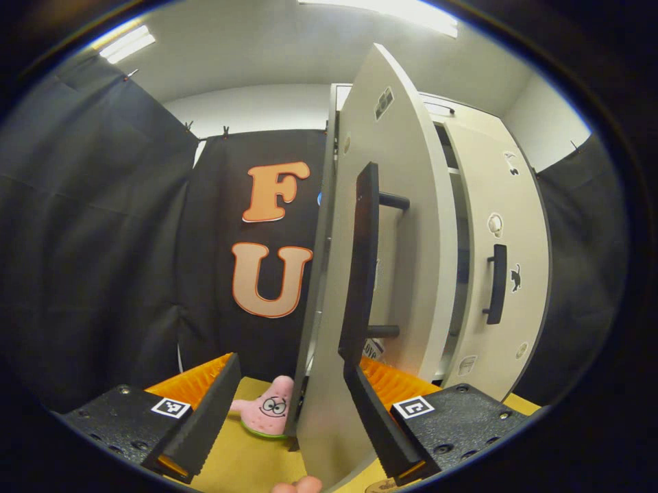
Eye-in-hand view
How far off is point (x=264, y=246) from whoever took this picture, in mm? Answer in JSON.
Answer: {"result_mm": 741}
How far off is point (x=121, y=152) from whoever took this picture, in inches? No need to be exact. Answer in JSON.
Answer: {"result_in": 15}
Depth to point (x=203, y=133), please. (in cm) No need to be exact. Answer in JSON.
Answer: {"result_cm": 97}
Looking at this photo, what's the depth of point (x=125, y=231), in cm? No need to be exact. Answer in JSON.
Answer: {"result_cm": 45}
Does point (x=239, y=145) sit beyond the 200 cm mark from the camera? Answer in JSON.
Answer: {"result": false}
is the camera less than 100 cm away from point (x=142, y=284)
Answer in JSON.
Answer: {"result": true}
